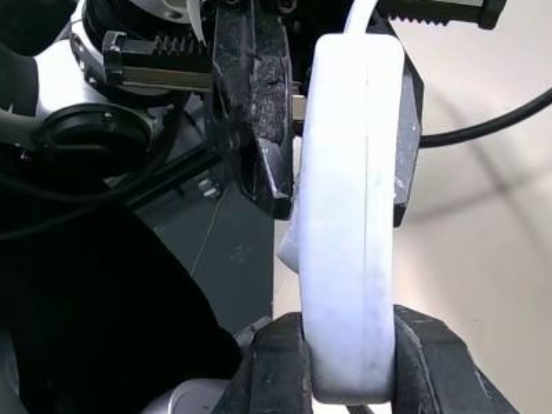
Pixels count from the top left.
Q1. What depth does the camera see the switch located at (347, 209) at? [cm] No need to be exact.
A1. Somewhere near 8 cm.

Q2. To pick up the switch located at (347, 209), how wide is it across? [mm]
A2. Approximately 15 mm.

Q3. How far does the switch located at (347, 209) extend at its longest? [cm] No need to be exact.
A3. It measures roughly 6 cm.

